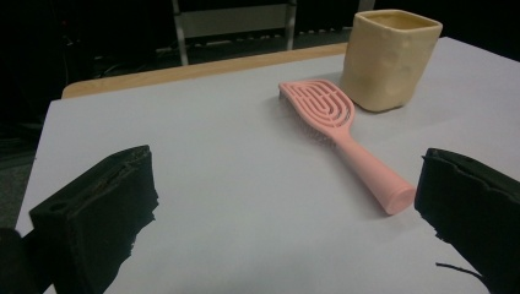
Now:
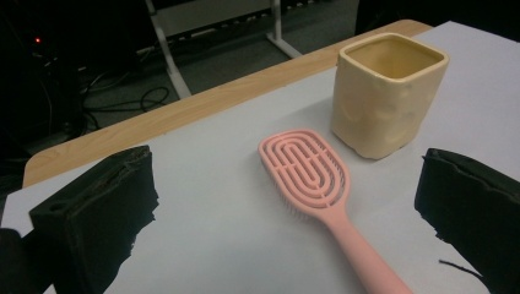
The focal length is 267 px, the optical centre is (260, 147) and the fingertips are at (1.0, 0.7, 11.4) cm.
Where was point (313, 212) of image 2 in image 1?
[322, 128]
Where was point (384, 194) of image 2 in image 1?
[382, 134]
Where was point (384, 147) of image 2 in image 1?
[384, 97]
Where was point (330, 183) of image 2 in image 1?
[338, 113]
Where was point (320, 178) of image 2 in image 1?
[330, 108]
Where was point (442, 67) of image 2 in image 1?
[436, 30]
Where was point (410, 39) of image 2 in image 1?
[411, 14]
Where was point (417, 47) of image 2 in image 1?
[417, 19]
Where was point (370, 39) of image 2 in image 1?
[382, 11]
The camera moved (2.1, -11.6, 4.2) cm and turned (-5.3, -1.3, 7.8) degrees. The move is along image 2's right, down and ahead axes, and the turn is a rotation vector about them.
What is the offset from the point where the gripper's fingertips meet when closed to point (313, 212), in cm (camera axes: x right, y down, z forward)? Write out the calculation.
Same point in image 1: (322, 128)
Lens distortion: small
Corrected for the turn = (322, 128) rotated by (5.3, 1.3, -7.8) degrees = (324, 94)
Disparity in y = 94 - 212 = -118 px
Pixels from centre = 94 - 147 = -53 px
Depth = (focal length · move down - pixels from centre · move ahead) / disparity = (267 · (-11.6) - (-53) · 4.2) / (-118) = (-3097.2 - (-222.6)) / (-118) = -2874.6 / (-118) = 24.4 cm
Right of the camera = (x - centre x) · depth / focal length = (313 - 260) · 24.4 / 267 = 4.8 cm
Down from the camera = (y - centre y) · depth / focal length = (212 - 147) · 24.4 / 267 = 5.9 cm
Offset = (right, down, depth) - fingertips = (4.8, 5.9, 24.4) - (1.0, 0.7, 11.4) = (3.8, 5.2, 13.0) cm
Between the fingers? no
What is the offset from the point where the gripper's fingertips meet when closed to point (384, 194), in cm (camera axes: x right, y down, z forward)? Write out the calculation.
Same point in image 1: (382, 134)
Lens distortion: small
Corrected for the turn = (382, 134) rotated by (5.3, 1.3, -7.8) degrees = (386, 92)
Disparity in y = 92 - 194 = -102 px
Pixels from centre = 92 - 147 = -55 px
Depth = (focal length · move down - pixels from centre · move ahead) / disparity = (267 · (-11.6) - (-55) · 4.2) / (-102) = (-3097.2 - (-231)) / (-102) = -2866.2 / (-102) = 28.1 cm
Right of the camera ≈ 13.2 cm
Down from the camera ≈ 5.0 cm
Offset = (right, down, depth) - fingertips = (13.2, 5.0, 28.1) - (1.0, 0.7, 11.4) = (12.2, 4.3, 16.7) cm
Between the fingers? no
